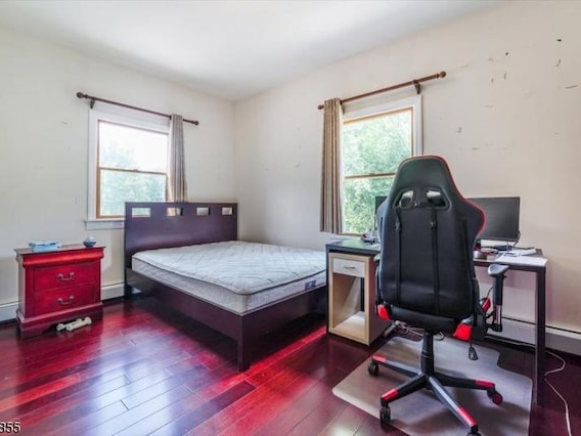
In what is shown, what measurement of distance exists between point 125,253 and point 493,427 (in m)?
3.38

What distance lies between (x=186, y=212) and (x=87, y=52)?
191 cm

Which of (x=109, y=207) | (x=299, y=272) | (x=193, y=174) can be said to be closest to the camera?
(x=299, y=272)

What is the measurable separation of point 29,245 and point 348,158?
316cm

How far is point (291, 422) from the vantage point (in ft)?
4.62

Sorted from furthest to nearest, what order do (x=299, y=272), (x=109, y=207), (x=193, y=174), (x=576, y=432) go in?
1. (x=193, y=174)
2. (x=109, y=207)
3. (x=299, y=272)
4. (x=576, y=432)

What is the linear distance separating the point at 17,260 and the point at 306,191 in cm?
279

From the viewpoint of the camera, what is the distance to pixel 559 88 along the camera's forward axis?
203 cm

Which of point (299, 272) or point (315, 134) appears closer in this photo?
point (299, 272)

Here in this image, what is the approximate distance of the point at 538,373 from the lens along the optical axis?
1.51 metres

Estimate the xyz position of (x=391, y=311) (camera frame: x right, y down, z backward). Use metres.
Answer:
(0.52, 0.48, -1.51)

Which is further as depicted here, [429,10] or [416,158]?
[429,10]

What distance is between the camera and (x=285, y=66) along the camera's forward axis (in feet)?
10.8

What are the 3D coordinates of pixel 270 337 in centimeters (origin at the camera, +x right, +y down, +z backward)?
(-16, 95, -234)

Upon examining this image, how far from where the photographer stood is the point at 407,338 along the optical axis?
232 centimetres

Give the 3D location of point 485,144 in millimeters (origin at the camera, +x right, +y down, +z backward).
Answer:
(1535, -576, -2313)

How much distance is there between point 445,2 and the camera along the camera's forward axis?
7.36 feet

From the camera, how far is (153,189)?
359cm

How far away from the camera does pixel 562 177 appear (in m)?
2.03

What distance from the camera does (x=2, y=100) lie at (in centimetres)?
258

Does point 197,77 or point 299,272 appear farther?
point 197,77

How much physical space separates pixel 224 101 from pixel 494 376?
14.0 ft

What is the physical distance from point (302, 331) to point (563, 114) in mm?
2473
